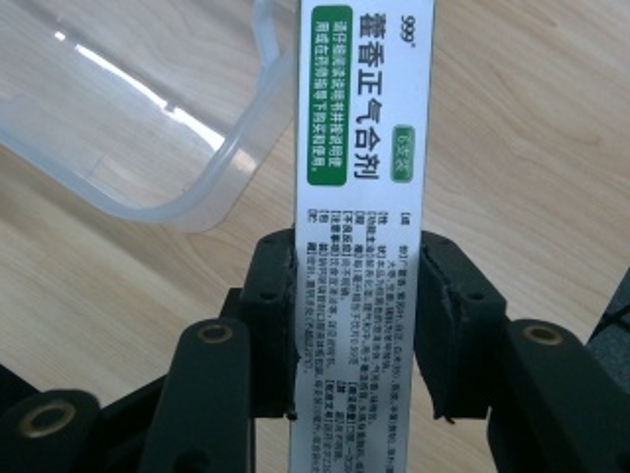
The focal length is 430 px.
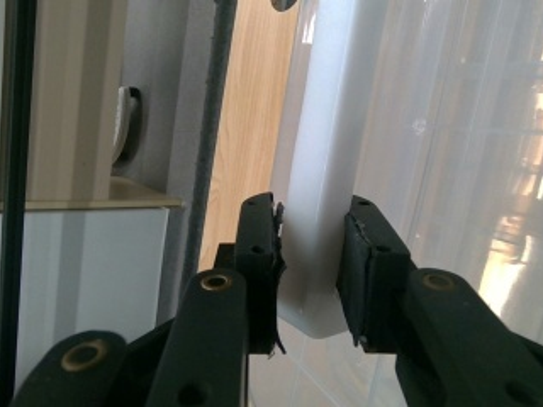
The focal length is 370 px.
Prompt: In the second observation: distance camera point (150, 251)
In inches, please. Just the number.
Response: 59.9

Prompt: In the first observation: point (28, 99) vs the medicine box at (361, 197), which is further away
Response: point (28, 99)

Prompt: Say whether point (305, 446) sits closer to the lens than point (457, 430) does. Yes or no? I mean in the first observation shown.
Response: Yes

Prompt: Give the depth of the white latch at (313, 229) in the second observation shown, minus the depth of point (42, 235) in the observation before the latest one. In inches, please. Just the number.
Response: -7.3

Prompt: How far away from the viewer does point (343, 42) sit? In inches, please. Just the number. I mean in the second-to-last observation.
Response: 3.5

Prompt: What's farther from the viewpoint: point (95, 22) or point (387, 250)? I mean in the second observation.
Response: point (95, 22)

